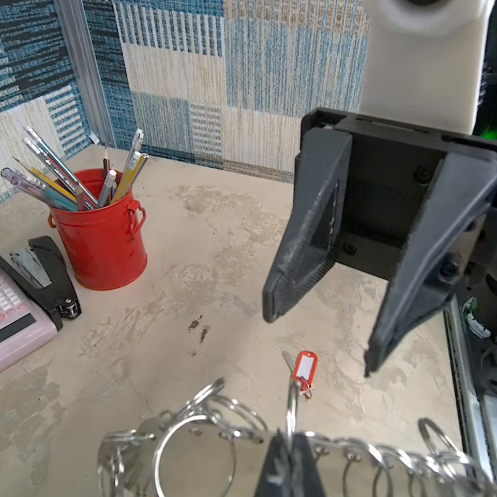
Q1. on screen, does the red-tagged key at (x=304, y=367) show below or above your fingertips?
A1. Above

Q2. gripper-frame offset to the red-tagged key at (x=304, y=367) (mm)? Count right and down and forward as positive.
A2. [24, 196, 231]

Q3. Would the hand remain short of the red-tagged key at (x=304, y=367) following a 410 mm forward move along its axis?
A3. No

